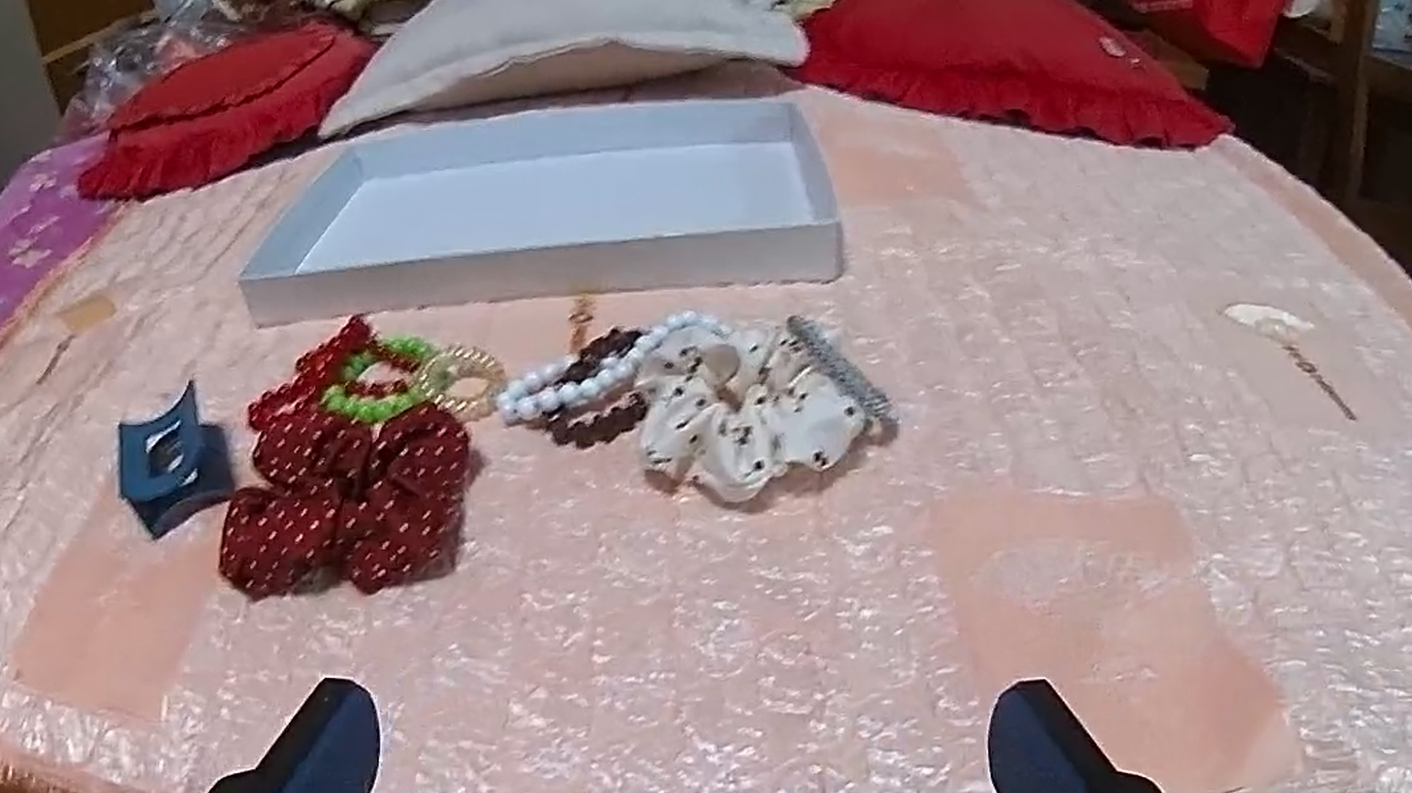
<question>Scanning the picture left to right like English text, which would you reach first, the blue clip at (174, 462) or the cream scrunchie?</question>
<answer>the blue clip</answer>
<question>If the arm reached for the image centre instead of the blue clip, which way would it be off from the blue clip, left or right?</question>
<answer>right</answer>
